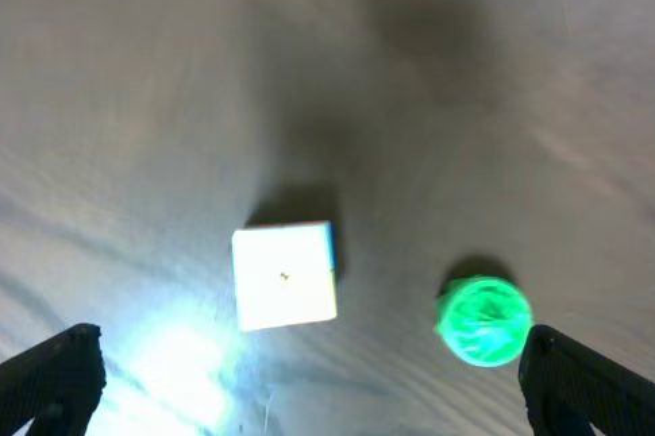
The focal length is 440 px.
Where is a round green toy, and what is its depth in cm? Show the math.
Pixel: (484, 308)
Edge pixels: (438, 321), (531, 321)
Size in the image = 531 - 438 = 93 px
True size ≈ 5.5 cm
Distance from the camera = focal length * true size / size in the image = 440 * 5.5 / 93 = 26.0 cm
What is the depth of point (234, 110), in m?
0.283
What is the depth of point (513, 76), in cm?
29.5
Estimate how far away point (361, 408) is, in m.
0.276
